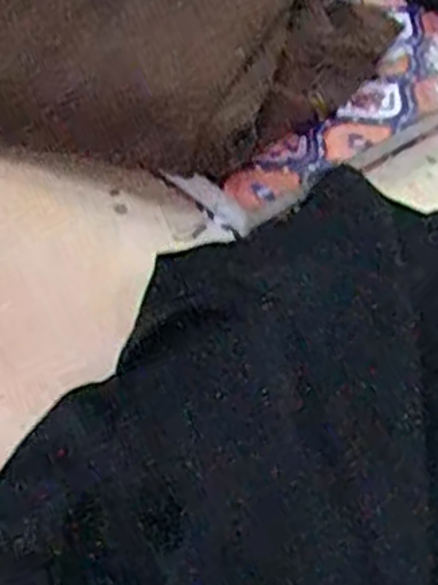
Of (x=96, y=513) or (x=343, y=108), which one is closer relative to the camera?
(x=96, y=513)

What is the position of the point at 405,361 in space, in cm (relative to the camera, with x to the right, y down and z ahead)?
(8.8, 3.3, 41.2)

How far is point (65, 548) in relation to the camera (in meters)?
0.353

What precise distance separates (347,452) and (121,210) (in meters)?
0.225

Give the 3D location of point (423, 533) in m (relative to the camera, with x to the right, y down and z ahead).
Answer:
(0.087, 0.103, 0.370)

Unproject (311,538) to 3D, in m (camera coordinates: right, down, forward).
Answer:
(0.039, 0.103, 0.364)

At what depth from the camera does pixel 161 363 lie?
0.412 meters

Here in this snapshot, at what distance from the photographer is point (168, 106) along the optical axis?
1.695 feet

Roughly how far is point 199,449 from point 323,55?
0.307 metres

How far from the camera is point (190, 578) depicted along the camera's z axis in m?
0.353

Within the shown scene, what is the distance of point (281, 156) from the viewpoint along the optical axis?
0.536 m

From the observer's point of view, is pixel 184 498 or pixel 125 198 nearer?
pixel 184 498

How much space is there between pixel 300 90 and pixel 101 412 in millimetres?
255

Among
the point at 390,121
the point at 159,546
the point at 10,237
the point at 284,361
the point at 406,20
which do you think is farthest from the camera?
the point at 406,20

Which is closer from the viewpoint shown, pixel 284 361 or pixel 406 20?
pixel 284 361

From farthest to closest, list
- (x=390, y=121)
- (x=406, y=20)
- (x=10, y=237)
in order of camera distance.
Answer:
(x=406, y=20)
(x=390, y=121)
(x=10, y=237)

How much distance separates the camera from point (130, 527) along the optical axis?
36.0cm

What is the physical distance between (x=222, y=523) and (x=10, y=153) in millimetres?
297

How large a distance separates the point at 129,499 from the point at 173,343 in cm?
8.5

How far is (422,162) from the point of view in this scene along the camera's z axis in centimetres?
59.3

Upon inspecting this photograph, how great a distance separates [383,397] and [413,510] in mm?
52

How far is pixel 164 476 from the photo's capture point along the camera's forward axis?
37.3cm

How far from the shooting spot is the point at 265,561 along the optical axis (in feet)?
1.178
